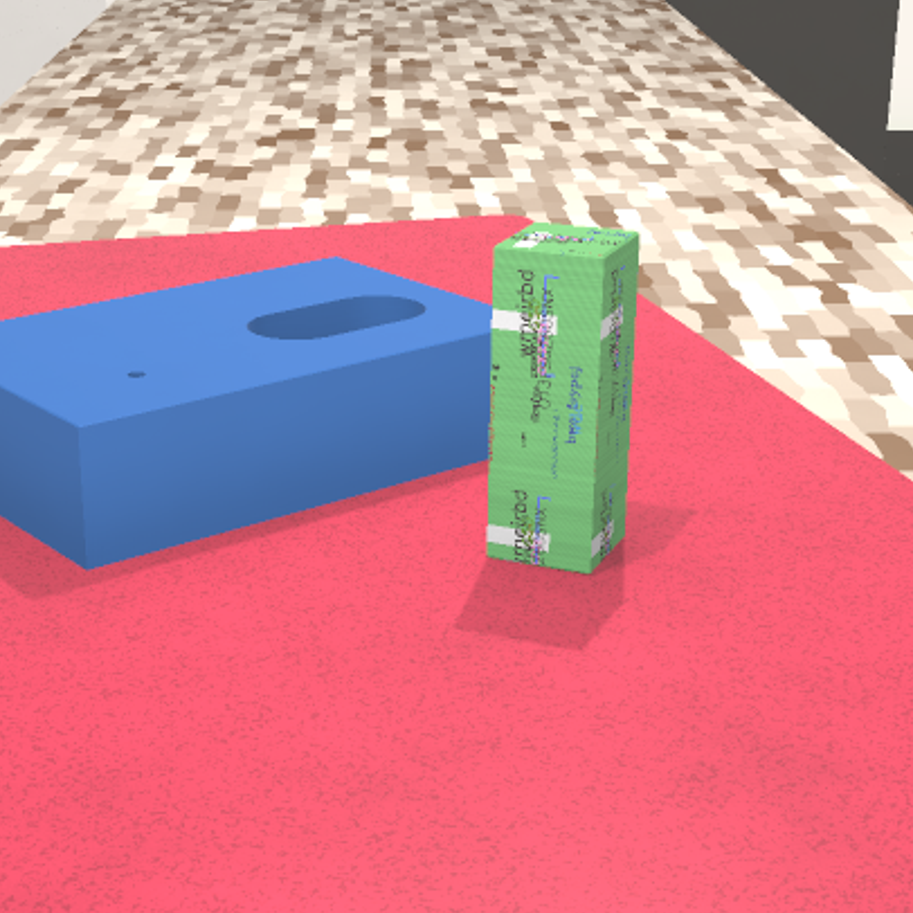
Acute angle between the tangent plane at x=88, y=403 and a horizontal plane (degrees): 0
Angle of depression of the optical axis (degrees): 20
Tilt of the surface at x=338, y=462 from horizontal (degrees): 90
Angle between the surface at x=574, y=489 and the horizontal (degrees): 90
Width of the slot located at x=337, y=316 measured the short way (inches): 1.4
